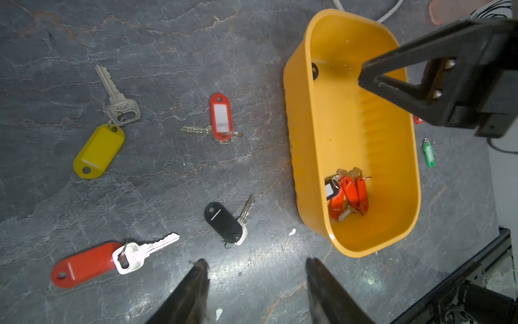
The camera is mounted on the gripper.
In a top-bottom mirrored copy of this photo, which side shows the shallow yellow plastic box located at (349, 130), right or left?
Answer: Right
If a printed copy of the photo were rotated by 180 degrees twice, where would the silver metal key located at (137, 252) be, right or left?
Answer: Left
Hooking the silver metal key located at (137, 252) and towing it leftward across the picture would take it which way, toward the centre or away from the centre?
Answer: Away from the centre
